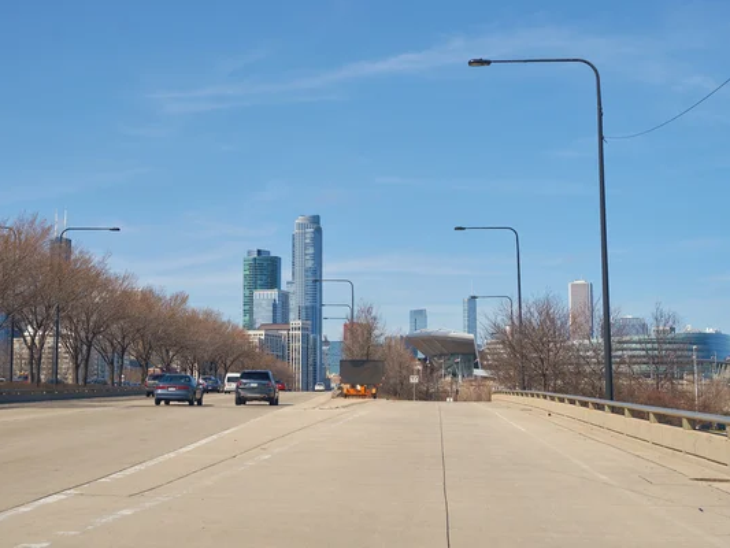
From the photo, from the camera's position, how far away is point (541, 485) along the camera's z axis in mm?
14127

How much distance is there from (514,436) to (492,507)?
1428 cm

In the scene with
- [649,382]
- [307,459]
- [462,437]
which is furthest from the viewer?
[649,382]

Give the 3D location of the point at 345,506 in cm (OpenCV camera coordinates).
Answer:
(-24, 293, 1164)

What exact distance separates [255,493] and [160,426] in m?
15.4

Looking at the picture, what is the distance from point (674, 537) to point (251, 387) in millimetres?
37074

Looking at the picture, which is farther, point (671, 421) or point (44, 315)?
point (44, 315)

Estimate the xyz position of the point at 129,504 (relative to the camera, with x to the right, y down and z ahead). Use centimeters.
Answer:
(-293, 287, 1148)

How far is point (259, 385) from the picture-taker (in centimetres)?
4553

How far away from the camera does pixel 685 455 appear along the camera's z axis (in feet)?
60.2

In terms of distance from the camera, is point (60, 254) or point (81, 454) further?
point (60, 254)

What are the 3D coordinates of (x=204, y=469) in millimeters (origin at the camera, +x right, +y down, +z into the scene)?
(-2747, 3347, 15826)

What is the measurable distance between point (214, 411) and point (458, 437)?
52.6ft

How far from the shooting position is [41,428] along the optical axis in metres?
25.8

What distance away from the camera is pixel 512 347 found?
6438 centimetres

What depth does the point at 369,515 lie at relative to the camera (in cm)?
1095

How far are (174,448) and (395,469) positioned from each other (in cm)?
579

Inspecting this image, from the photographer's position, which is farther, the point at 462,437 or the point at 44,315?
the point at 44,315

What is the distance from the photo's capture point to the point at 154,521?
10264 millimetres

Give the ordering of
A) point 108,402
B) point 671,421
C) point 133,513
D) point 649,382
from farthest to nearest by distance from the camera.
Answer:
1. point 649,382
2. point 108,402
3. point 671,421
4. point 133,513

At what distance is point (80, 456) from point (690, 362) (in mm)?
57154

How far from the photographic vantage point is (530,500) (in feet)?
40.7

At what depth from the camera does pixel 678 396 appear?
52.5m
